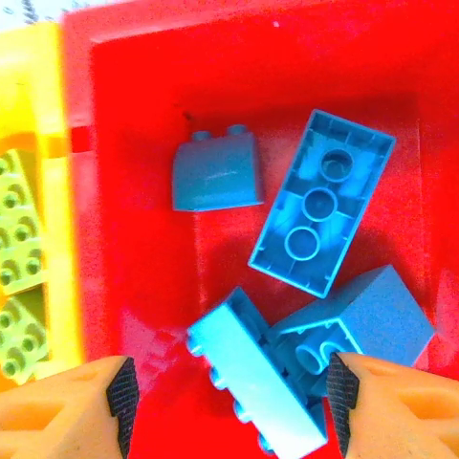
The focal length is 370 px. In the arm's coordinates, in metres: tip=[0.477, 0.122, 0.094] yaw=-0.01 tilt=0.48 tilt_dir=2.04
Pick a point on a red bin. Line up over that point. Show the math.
Red bin: at (159, 57)
Where the gripper would land: (270, 305)
Gap right in the picture ≈ -0.023 m
Gap up in the picture ≈ 0.086 m
Picture right, in the arm's axes = (cos(yaw), sin(yaw)) = (cos(-0.01), sin(-0.01)) = (1.000, -0.010)
Picture up, in the arm's axes = (-sin(yaw), cos(yaw)) = (0.010, 1.000)
Move = gap right * picture right + gap up * picture up = -0.023 * (1.000, -0.010) + 0.086 * (0.010, 1.000) = (-0.022, 0.086) m
Goal = tip + move = (0.477, 0.122) + (-0.022, 0.086) = (0.455, 0.208) m
Length of the move = sqrt((-0.022)^2 + 0.086^2) = 0.089 m
Already lined up (within 0.02 m)? 0.089 >= 0.02, so no
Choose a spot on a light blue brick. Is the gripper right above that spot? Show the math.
Light blue brick: at (253, 383)
Where the gripper would land: (270, 305)
Gap right in the picture ≈ -0.003 m
Gap up in the picture ≈ -0.023 m
Picture right, in the arm's axes = (cos(yaw), sin(yaw)) = (cos(-0.01), sin(-0.01)) = (1.000, -0.010)
Picture up, in the arm's axes = (-sin(yaw), cos(yaw)) = (0.010, 1.000)
Move = gap right * picture right + gap up * picture up = -0.003 * (1.000, -0.010) + (-0.023) * (0.010, 1.000) = (-0.003, -0.023) m
Goal = tip + move = (0.477, 0.122) + (-0.003, -0.023) = (0.474, 0.099) m
Length of the move = sqrt((-0.003)^2 + (-0.023)^2) = 0.023 m
Lined up (within 0.02 m)? 0.023 >= 0.02, so no
